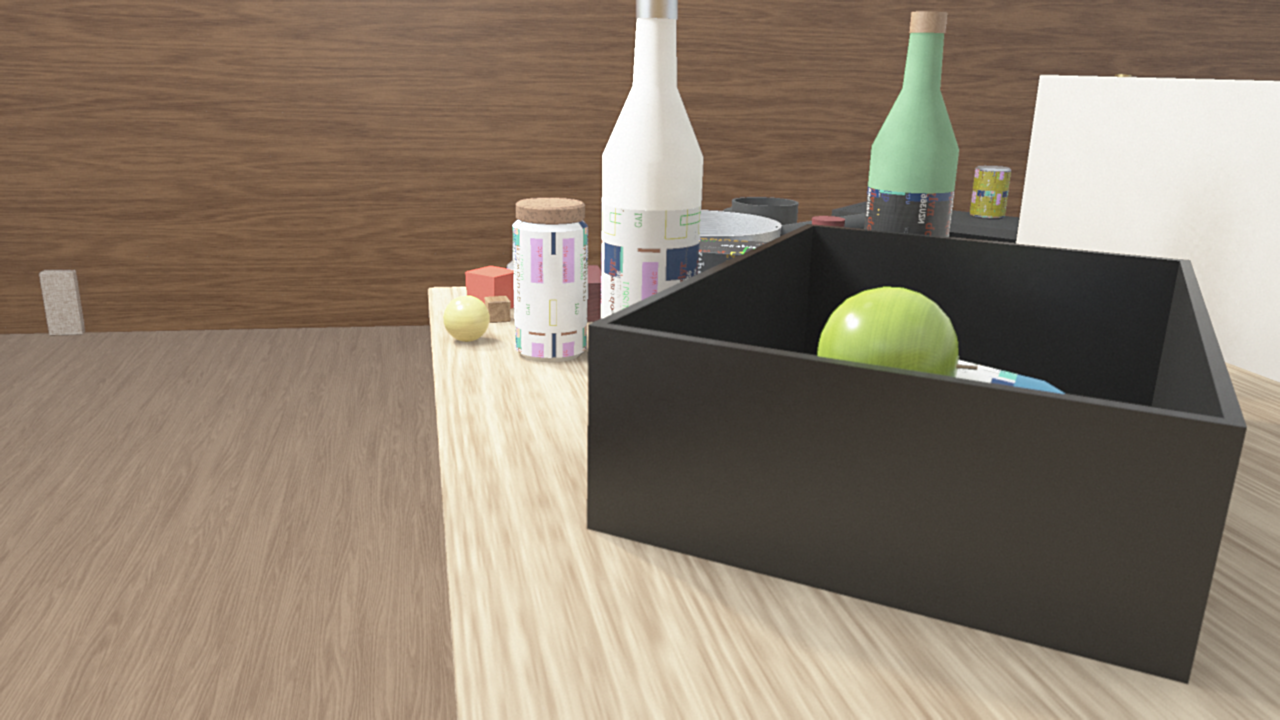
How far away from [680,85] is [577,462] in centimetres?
322.6

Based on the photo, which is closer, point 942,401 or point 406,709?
point 942,401

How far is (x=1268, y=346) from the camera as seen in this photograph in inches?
35.20

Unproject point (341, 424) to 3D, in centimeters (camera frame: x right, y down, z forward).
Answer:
(-85.9, 18.6, 272.7)

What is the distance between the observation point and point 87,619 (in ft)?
5.781

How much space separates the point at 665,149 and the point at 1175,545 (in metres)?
0.423

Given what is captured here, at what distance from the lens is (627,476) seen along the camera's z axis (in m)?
0.515

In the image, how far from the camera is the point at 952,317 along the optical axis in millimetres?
803

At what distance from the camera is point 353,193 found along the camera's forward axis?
356.6 cm

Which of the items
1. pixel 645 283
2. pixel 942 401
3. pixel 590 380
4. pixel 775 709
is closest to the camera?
pixel 775 709

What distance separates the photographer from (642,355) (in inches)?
19.35

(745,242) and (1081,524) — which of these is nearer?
(1081,524)

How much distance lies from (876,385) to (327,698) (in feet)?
4.575

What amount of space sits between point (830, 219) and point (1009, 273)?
171mm

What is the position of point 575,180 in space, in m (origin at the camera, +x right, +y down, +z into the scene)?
(-0.251, -0.698, 3.686)

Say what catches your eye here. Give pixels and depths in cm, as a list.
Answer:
- jar [550,279]: 80.6 cm
- block [490,283]: 98.3 cm

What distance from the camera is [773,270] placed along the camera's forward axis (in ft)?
2.468

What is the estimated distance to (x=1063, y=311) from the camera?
763mm
